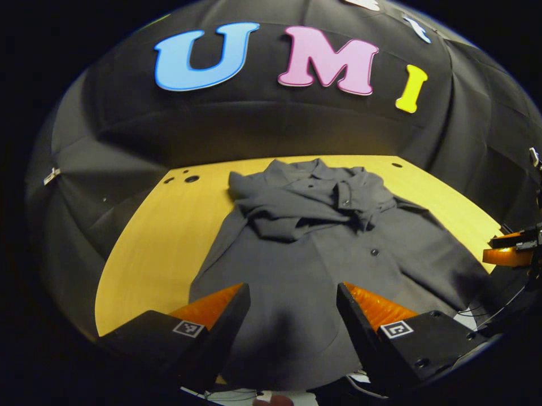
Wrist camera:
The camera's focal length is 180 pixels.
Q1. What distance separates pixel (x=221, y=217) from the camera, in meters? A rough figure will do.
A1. 0.40

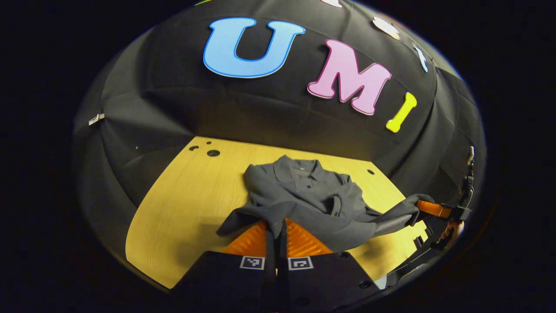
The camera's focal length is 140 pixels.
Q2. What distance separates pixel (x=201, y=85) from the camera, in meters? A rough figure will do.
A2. 0.40

